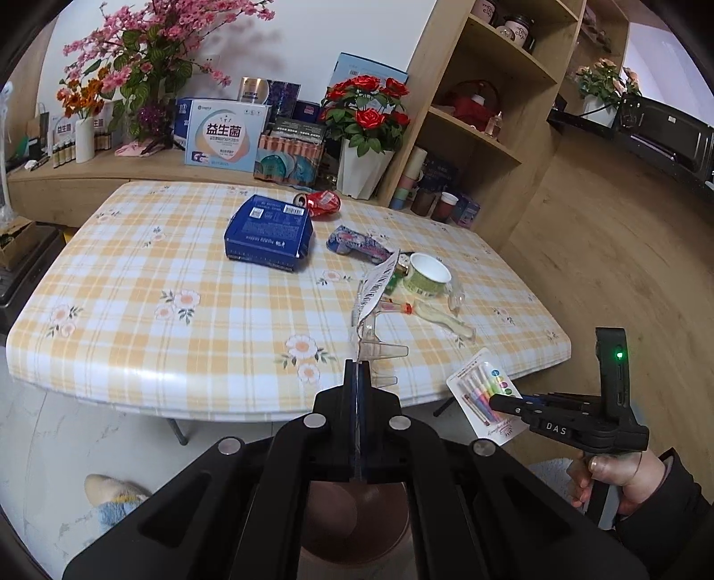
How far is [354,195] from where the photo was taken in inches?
34.15

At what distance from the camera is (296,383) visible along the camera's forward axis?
0.978 ft

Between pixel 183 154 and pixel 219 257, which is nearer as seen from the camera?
pixel 219 257

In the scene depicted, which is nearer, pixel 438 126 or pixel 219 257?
pixel 219 257

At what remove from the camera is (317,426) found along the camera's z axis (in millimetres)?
76

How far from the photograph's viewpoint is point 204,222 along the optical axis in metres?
0.467

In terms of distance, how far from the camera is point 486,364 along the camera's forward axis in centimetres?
28.2

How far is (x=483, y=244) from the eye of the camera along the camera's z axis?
2.985ft

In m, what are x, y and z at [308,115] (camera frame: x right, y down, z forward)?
(-0.172, -0.670, 0.850)

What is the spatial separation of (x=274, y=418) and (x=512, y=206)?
1041 mm

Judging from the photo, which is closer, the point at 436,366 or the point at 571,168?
the point at 436,366

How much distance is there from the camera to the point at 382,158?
77.5 cm

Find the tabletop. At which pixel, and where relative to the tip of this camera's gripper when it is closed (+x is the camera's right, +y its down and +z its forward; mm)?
[178, 276], offset (-261, -64, 216)

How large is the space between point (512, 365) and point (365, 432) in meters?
0.487

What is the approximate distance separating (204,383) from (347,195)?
76.7 cm

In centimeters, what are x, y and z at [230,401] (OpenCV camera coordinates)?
(-13.6, 11.4, 26.1)

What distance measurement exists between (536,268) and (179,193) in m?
1.120

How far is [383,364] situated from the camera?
357 mm

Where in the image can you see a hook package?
[374, 295]
